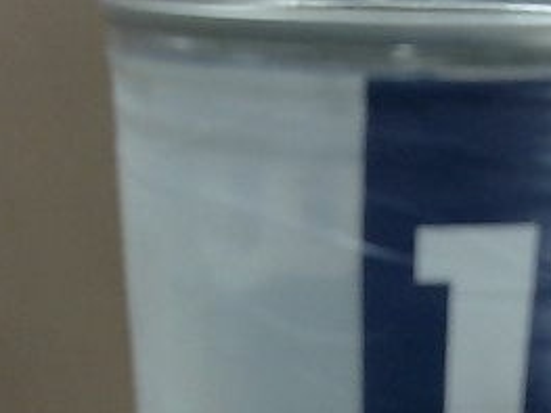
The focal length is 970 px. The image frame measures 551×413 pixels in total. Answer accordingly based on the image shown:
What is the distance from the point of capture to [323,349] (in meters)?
0.130

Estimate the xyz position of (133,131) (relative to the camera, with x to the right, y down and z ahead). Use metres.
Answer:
(-0.021, -0.011, 0.142)

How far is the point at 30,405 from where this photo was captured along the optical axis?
24.9 cm

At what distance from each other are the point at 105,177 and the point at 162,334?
119 mm

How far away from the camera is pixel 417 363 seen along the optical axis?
0.132 m

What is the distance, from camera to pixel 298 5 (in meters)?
0.246

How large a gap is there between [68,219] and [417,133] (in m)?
0.139

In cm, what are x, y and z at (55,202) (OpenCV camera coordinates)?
(-5.6, -0.1, 25.0)

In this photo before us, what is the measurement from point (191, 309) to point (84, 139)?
0.414 feet

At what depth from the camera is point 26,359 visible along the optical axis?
0.249m

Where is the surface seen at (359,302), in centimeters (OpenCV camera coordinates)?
(1.1, 1.3, 13.1)

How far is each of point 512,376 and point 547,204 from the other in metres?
0.029

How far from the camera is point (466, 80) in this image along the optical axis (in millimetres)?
138

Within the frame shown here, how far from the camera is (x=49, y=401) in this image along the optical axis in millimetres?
250

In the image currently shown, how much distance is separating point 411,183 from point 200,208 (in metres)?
0.029

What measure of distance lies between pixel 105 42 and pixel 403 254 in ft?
0.464

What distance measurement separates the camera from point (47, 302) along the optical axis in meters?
0.250

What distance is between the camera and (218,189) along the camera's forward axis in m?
0.133
